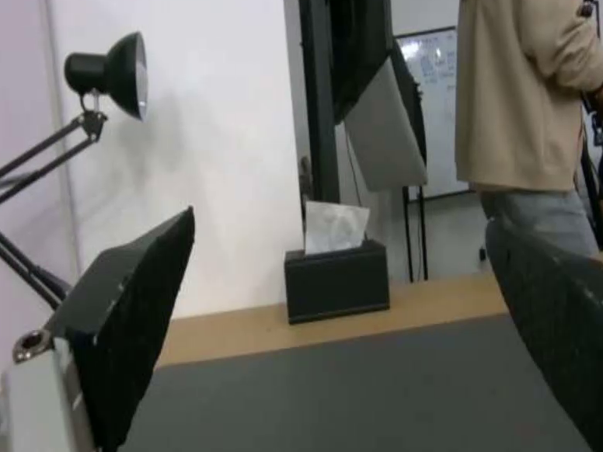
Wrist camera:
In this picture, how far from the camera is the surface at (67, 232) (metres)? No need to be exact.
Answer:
0.88 m.
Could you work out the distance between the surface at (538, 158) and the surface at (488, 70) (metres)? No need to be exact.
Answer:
0.28 m.
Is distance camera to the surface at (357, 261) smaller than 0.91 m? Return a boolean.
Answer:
True
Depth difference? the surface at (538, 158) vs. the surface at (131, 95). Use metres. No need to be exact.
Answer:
0.47 m.
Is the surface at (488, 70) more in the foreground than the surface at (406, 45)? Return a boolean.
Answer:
True
